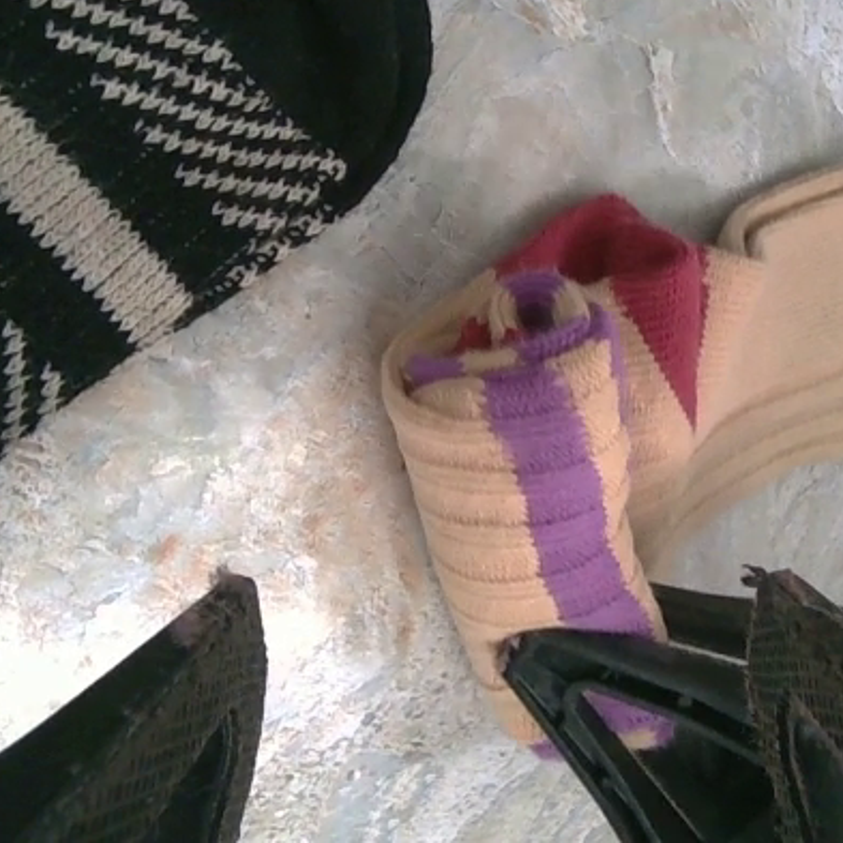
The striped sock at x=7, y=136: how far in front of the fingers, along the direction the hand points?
3.5 centimetres
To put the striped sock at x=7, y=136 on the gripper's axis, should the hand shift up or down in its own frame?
up
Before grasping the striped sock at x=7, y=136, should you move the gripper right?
nope
